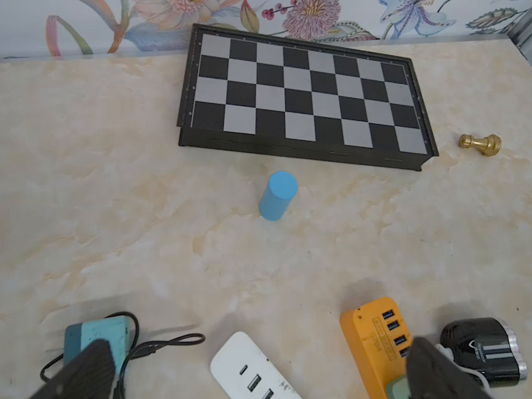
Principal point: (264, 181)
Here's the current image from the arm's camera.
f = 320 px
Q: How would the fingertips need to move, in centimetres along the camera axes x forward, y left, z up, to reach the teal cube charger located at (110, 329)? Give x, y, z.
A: 16.2, 12.2, -6.4
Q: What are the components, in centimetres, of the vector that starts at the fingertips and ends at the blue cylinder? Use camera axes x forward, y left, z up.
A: 21.4, -1.8, 3.8
